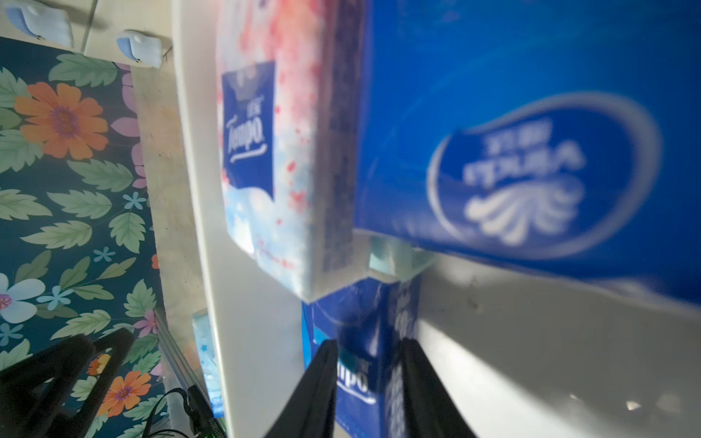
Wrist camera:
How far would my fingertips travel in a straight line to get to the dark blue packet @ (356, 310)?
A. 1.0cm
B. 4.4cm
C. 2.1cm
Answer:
C.
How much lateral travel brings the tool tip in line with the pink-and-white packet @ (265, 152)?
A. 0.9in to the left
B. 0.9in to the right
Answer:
A.
